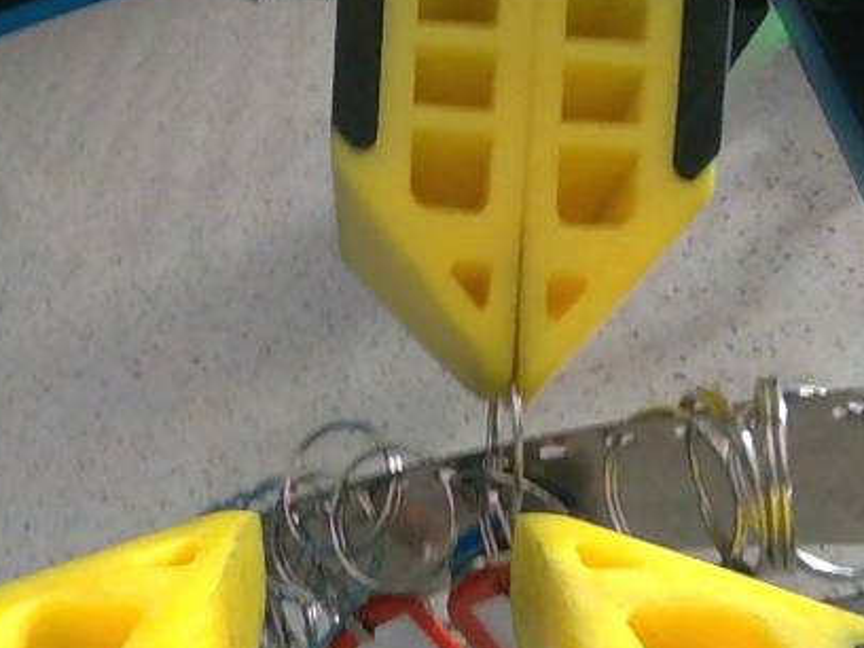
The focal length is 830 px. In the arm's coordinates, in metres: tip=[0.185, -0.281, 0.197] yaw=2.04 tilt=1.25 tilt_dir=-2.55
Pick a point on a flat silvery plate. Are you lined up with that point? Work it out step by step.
Flat silvery plate: at (850, 490)
Where the gripper would land if lowered straight down: below the image
Offset right in the image ≈ 0.056 m
Offset up in the image ≈ 0.017 m
Image right, in the arm's axes = (cos(yaw), sin(yaw)) = (cos(2.04), sin(2.04)) = (-0.452, 0.892)
Image up, in the arm's axes = (-sin(yaw), cos(yaw)) = (-0.892, -0.452)
Move = offset right × image right + offset up × image up = 0.056 × (-0.452, 0.892) + 0.017 × (-0.892, -0.452) = (-0.040, 0.042) m
Target = tip + move = (0.185, -0.281) + (-0.040, 0.042) = (0.145, -0.239) m
Length of the move = √((-0.040)² + 0.042²) = 0.058 m
Lined up (within 0.02 m)? 0.058 ≥ 0.02, so no
